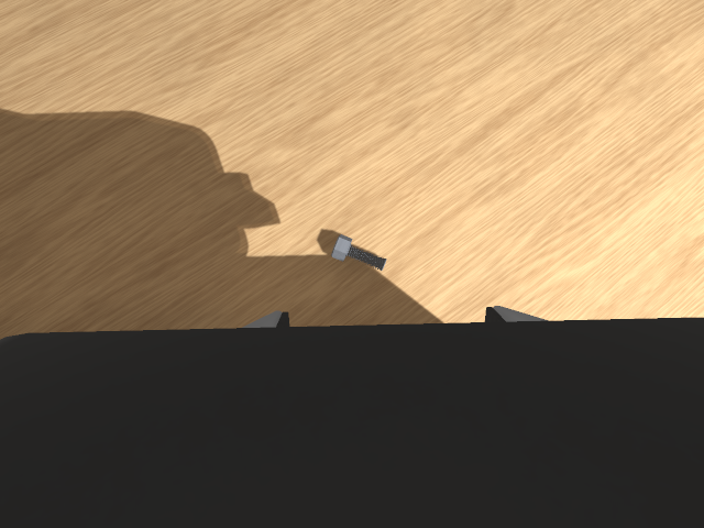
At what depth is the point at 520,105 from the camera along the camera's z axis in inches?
8.69

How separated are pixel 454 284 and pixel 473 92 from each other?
5.02 inches

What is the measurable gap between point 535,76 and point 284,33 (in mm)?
169

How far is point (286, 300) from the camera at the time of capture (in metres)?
0.190

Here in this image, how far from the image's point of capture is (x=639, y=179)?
8.54 inches

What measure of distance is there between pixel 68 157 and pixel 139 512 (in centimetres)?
24.6

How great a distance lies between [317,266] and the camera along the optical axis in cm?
19.4

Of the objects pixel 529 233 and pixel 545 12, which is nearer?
pixel 529 233

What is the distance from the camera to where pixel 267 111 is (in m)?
0.209

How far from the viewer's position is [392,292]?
0.195 metres

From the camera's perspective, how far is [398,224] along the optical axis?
0.662 feet

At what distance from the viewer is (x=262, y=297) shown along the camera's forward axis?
190 mm

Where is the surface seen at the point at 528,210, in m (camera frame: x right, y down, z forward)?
(0.110, -0.033, 0.208)

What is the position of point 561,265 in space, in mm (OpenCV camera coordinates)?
(127, 1, 204)

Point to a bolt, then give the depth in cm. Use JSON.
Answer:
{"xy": [349, 251], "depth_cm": 18.8}

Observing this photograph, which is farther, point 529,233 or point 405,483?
point 529,233

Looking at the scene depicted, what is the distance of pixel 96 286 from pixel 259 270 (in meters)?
0.089
